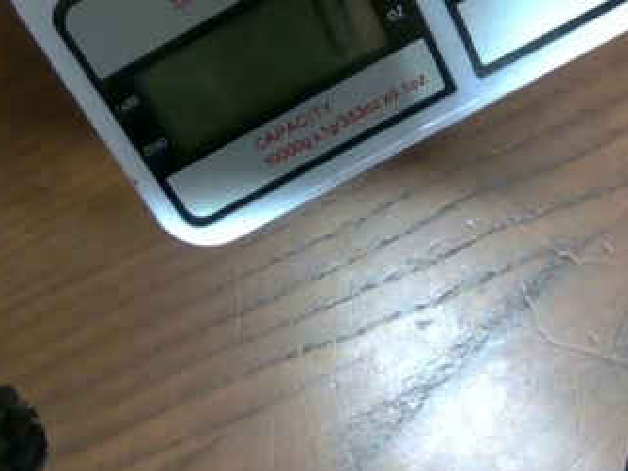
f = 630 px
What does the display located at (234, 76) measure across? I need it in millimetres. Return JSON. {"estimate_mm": 21}
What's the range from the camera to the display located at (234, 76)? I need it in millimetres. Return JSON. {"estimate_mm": 136}
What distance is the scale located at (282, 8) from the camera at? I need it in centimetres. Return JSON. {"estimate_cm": 13.2}
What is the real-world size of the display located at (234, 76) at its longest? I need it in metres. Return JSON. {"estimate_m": 0.052}
